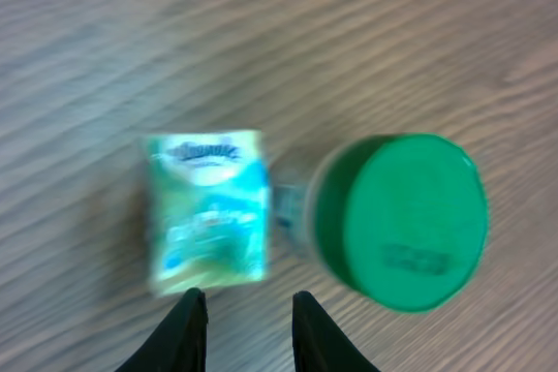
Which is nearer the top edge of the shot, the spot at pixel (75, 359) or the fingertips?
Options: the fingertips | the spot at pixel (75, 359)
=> the fingertips
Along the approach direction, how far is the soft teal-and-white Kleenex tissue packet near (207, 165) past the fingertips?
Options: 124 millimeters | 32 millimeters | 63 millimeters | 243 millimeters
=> 63 millimeters
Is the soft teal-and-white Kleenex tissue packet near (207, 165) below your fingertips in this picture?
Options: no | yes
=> no
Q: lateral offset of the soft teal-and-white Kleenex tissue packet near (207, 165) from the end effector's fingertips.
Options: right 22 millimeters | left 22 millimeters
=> left 22 millimeters
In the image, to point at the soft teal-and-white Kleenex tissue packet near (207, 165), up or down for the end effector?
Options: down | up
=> up
